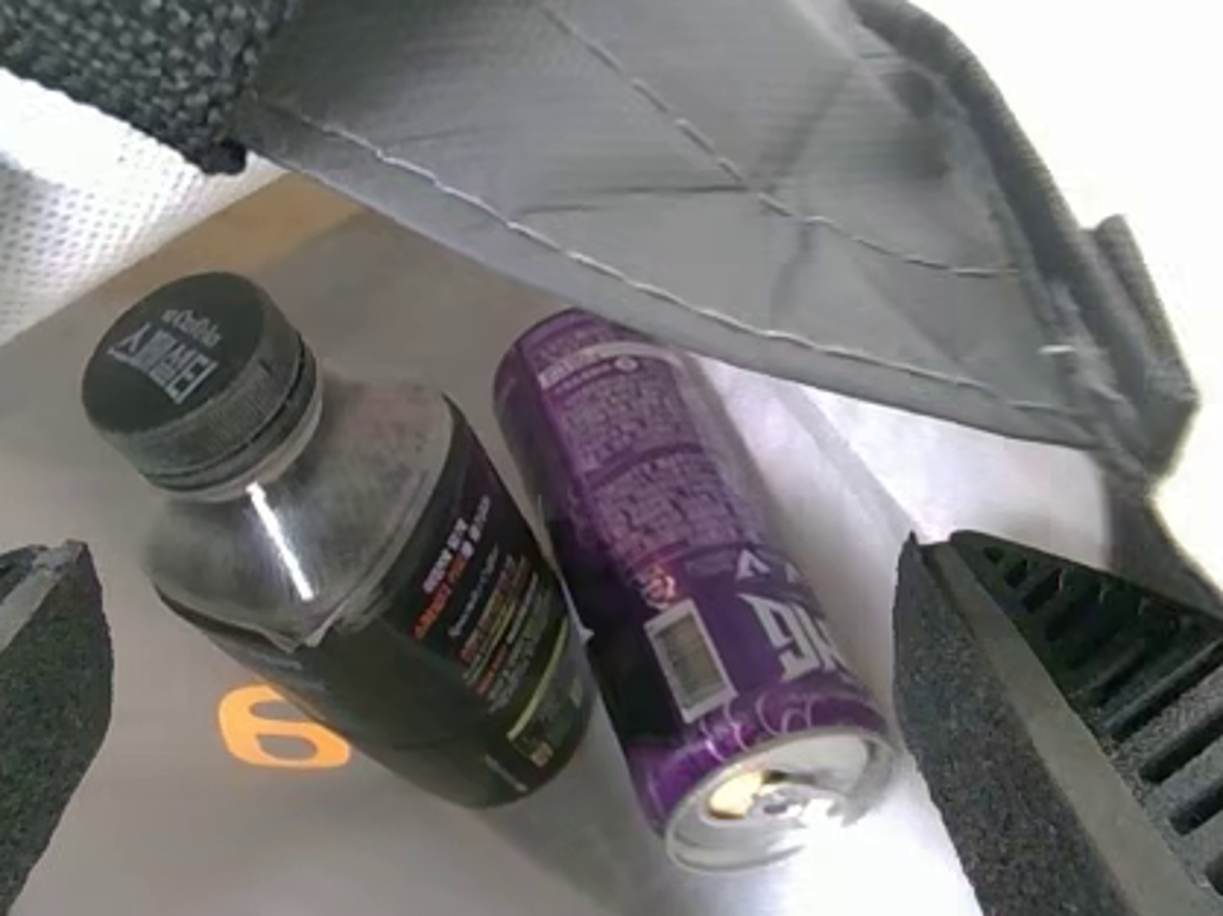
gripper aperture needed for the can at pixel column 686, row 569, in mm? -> 52 mm.
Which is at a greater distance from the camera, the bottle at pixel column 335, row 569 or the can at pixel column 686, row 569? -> The can.
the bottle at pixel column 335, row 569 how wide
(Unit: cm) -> 7.1 cm.
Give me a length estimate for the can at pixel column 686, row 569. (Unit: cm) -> 16.1 cm.
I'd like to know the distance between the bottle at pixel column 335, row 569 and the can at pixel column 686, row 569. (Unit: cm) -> 8.4 cm.
